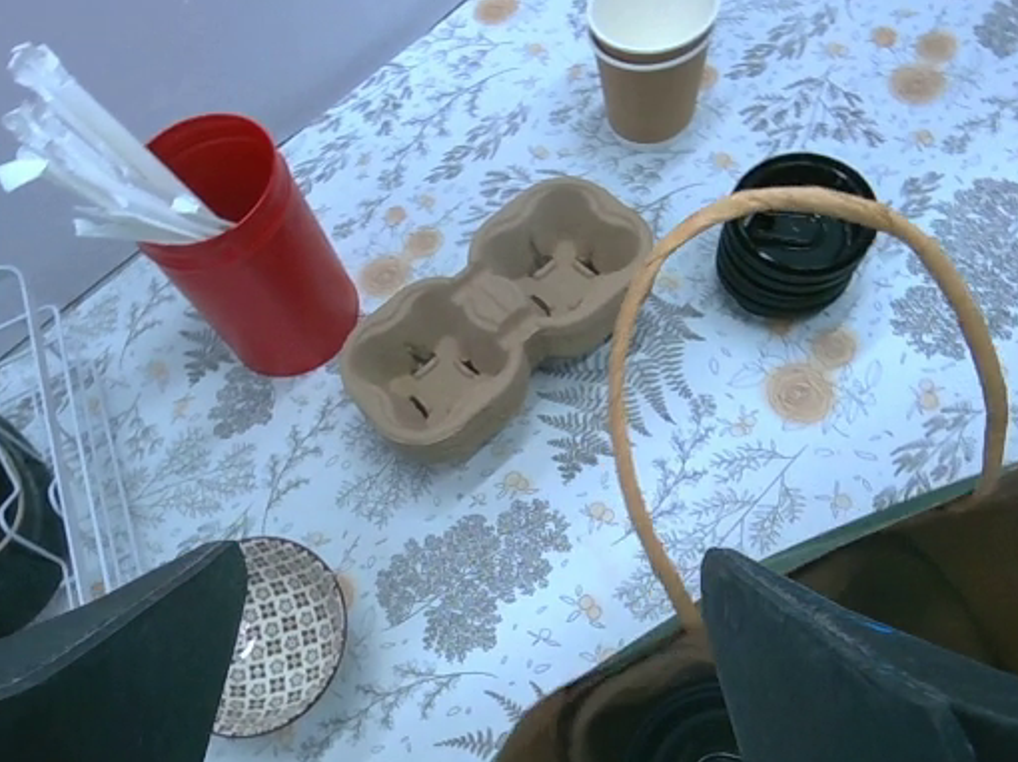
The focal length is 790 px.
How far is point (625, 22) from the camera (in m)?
0.523
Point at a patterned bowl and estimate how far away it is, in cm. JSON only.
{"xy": [286, 633], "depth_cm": 49.3}
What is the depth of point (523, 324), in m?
0.490
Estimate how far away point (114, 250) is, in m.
0.675
